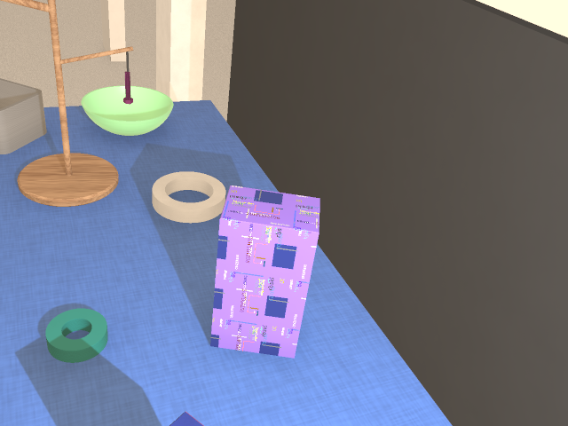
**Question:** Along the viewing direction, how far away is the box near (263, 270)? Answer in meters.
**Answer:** 0.575 m

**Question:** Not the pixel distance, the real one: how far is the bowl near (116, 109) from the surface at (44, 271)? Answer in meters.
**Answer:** 0.487 m

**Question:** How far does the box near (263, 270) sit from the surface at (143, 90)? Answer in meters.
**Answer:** 0.682 m

